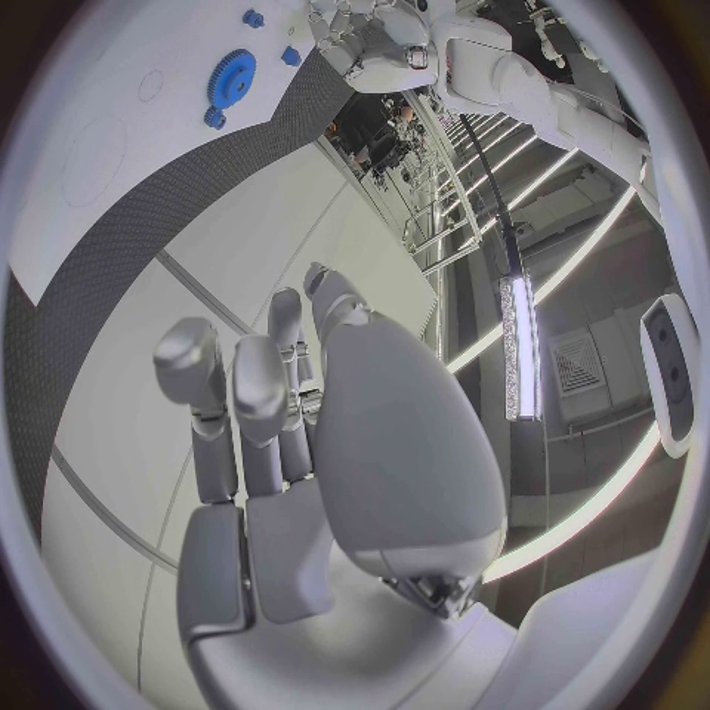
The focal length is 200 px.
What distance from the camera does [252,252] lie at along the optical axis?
911 mm

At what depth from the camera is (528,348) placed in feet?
1.490

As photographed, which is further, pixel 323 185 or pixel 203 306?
pixel 323 185

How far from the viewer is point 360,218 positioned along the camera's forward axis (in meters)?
1.175

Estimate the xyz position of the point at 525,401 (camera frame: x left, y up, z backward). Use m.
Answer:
(-0.504, -0.106, -0.432)

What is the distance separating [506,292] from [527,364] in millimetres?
203

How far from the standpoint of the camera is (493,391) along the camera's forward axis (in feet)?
6.604

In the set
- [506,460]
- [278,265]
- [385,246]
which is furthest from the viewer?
[506,460]

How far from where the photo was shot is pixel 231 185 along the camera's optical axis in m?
0.276

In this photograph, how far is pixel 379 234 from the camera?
1261 mm

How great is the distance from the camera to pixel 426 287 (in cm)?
154.1

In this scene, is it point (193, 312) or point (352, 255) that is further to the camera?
point (352, 255)

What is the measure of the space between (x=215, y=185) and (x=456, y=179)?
1.627 meters

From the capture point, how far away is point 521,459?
147.3cm

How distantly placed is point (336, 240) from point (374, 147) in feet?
3.082

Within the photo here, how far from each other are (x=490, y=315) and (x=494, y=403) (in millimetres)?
895

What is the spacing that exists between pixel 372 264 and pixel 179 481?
1541mm

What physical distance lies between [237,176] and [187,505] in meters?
1.238

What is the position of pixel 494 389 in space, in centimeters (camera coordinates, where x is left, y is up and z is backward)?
(-174.1, -33.2, -200.1)

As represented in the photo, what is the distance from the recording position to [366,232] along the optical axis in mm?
1213

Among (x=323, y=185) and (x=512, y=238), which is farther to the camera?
(x=323, y=185)

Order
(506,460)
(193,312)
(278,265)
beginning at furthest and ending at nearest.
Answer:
(506,460), (278,265), (193,312)

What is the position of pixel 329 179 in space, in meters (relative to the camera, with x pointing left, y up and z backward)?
(0.118, 0.854, -1.039)
